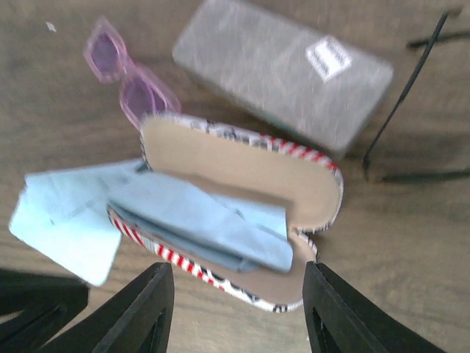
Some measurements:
Is the grey case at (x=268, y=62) to the gripper's left or to its right? right
wrist view, how much up or down to line the jaws with the grey case? Spell it out. up six centimetres
How far must the end effector move forward until its tips are level with the light blue cloth at (x=230, y=232)? Spell it out. ten centimetres
Ignoring left-right and up-down, how far ahead of the fingers along the gripper's pointing direction is the grey case? Spell it out. fifteen centimetres
